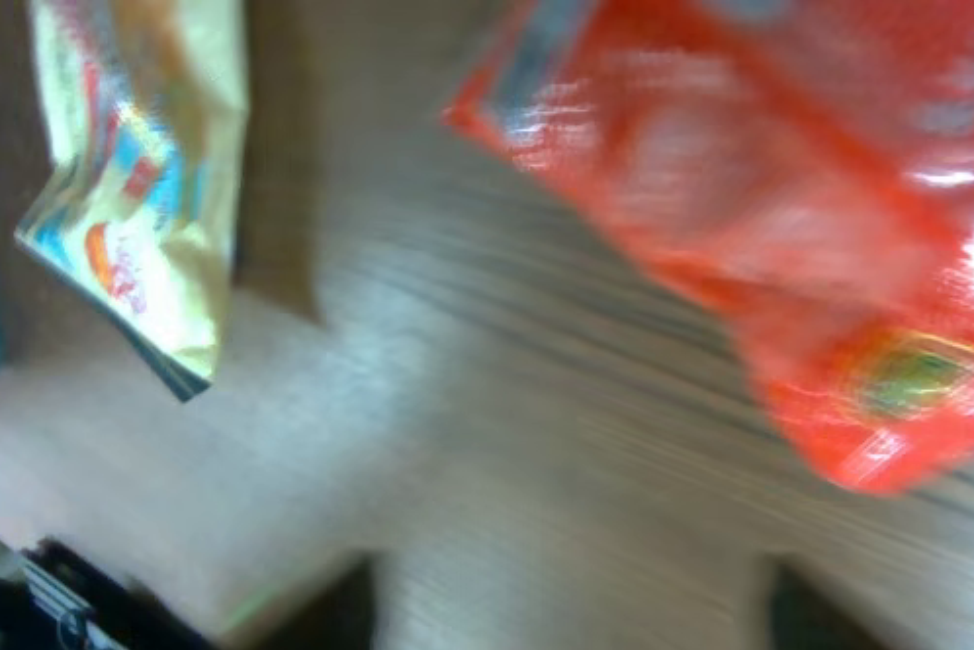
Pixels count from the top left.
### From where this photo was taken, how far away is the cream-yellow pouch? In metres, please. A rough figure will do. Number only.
0.21

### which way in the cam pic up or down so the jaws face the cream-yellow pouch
up

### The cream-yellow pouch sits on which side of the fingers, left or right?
left

